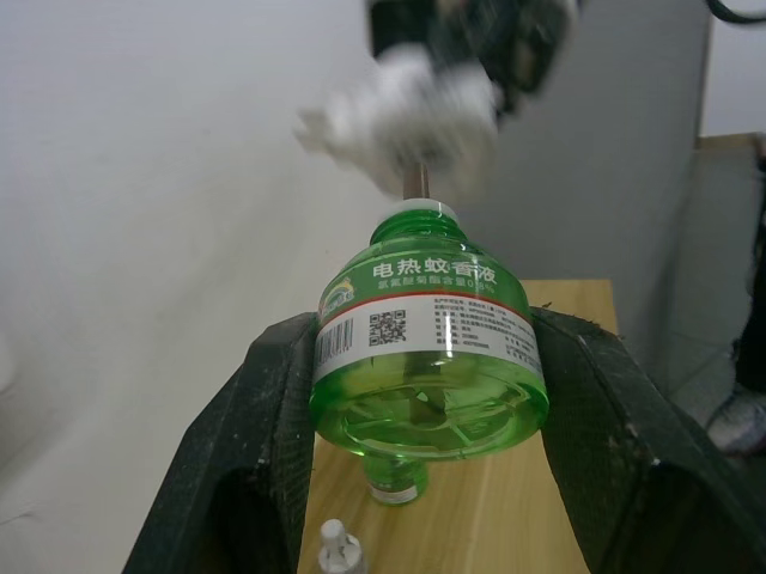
in camera coordinates (x right, y down, z forward), what is the position of the bottle? use millimeters.
Answer: (7, 14, 71)
